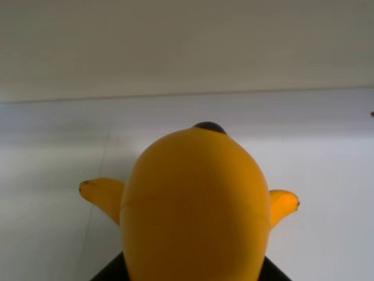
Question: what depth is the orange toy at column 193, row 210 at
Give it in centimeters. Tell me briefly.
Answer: Roughly 6.8 cm.

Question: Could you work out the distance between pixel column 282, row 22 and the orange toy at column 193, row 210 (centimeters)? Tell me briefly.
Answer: Straight line: 18.2 cm.

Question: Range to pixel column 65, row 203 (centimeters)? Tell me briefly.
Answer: Roughly 19.5 cm.

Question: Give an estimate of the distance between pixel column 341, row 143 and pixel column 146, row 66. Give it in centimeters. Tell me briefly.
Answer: They're about 18.1 cm apart.

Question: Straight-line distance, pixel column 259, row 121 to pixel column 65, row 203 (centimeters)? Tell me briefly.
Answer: My estimate is 18.0 cm.

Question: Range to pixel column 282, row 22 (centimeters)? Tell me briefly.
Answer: It's about 19.6 cm away.

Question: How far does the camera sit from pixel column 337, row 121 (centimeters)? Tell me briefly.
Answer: The camera is 22.9 cm from pixel column 337, row 121.

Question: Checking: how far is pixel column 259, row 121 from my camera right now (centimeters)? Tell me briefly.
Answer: Approximately 23.3 cm.

